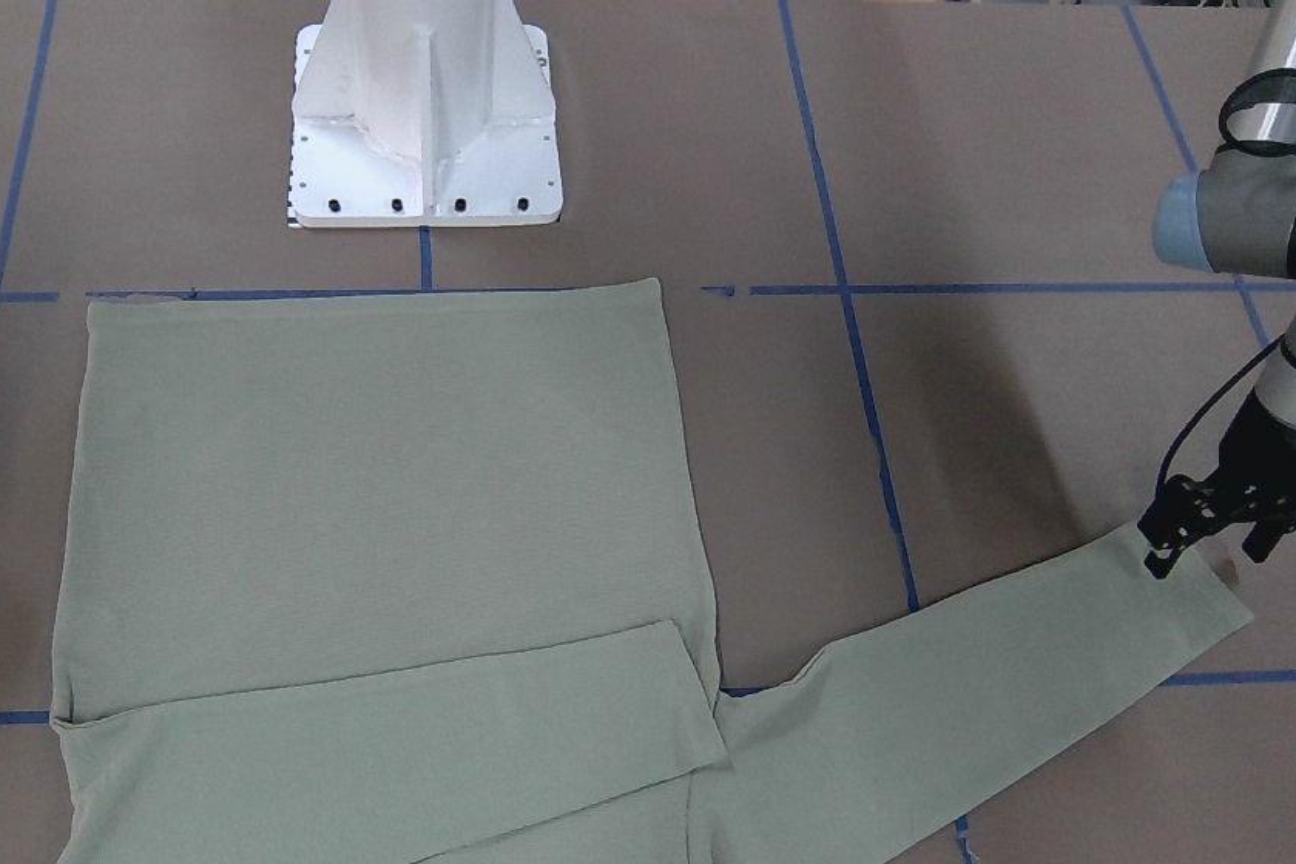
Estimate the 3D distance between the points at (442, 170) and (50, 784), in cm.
65.6
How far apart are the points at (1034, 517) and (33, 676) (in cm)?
84.5
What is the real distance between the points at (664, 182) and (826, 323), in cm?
22.0
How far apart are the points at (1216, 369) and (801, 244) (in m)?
0.407
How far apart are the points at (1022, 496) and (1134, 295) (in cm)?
27.6
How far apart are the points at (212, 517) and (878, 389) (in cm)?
60.7
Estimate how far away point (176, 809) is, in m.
0.789
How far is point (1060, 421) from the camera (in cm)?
97.3
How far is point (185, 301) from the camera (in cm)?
98.1
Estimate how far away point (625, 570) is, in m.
0.884
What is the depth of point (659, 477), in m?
0.926
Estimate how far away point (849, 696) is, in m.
0.848
